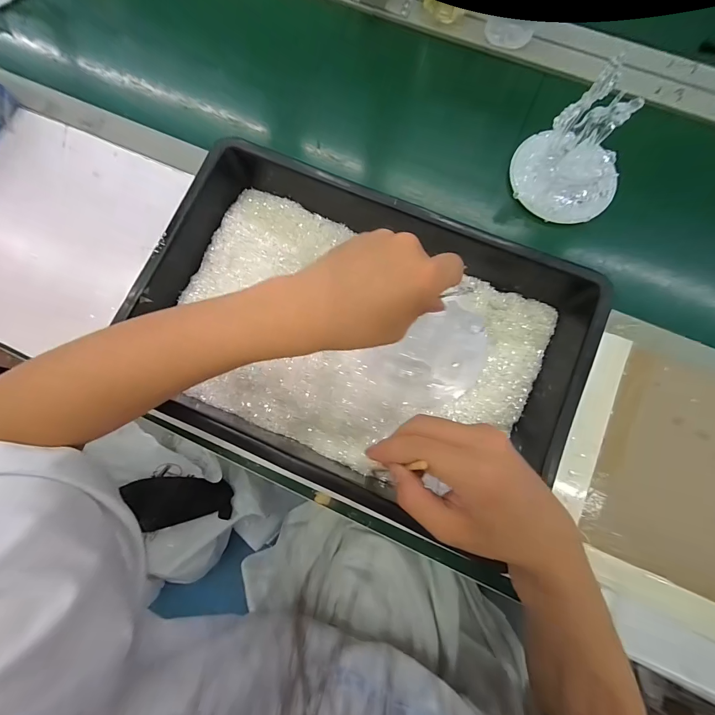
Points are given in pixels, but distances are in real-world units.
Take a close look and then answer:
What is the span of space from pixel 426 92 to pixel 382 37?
0.105m

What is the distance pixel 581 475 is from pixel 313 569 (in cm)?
33.3

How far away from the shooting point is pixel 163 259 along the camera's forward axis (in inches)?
12.52

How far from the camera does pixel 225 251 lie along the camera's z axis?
0.364 m

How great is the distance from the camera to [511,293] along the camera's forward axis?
1.175 feet

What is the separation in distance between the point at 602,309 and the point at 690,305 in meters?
0.202

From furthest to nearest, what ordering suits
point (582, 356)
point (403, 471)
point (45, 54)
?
1. point (45, 54)
2. point (582, 356)
3. point (403, 471)

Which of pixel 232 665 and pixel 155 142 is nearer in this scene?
pixel 232 665

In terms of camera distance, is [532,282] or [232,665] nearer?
[232,665]

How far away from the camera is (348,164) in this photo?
44.4 cm

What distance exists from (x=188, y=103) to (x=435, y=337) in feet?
1.526

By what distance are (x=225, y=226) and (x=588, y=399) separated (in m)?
0.456

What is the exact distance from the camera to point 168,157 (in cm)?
49.8

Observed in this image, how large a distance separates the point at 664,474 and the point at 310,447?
0.508 meters

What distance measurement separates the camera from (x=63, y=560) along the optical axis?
20.1 centimetres

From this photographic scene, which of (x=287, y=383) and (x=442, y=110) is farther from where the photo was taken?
(x=442, y=110)

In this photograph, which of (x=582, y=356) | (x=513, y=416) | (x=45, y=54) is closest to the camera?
(x=582, y=356)

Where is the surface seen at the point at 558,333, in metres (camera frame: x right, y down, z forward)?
(0.208, -0.025, 0.341)

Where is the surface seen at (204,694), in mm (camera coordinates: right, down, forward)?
(-104, 230, 225)

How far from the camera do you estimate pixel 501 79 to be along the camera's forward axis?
1.681 feet

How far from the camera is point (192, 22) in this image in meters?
0.586

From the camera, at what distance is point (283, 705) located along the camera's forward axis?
23.6 cm

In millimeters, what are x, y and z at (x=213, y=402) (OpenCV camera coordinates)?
(-149, 47, 342)
